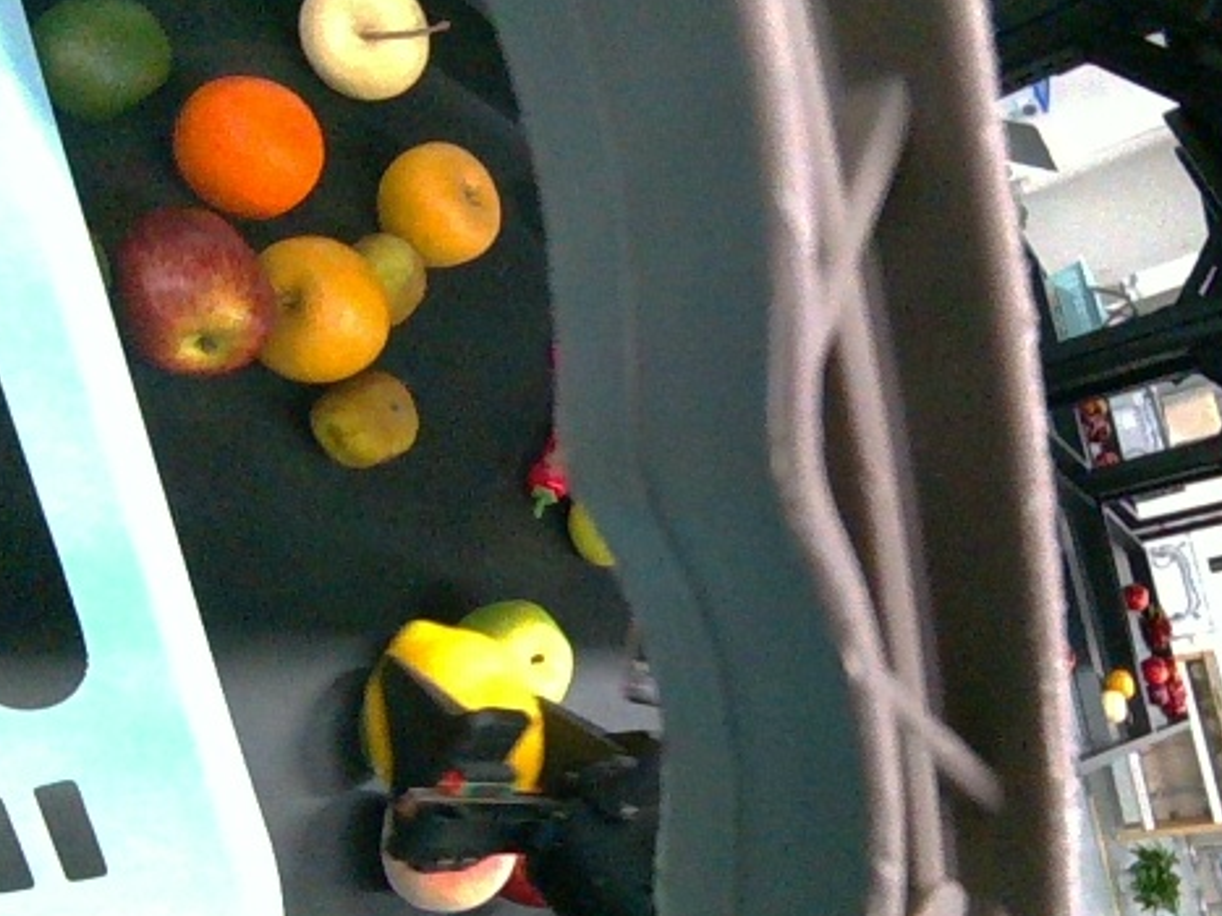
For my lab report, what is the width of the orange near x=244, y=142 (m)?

Looks like 0.077 m.

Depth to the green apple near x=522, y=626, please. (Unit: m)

It's roughly 0.647 m from the lens.

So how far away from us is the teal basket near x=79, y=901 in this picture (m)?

Around 0.211 m.

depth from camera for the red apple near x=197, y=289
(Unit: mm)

The camera is 500 mm from the red apple near x=197, y=289.

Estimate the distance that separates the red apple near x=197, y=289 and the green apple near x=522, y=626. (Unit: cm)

Somewhere around 26.2 cm.

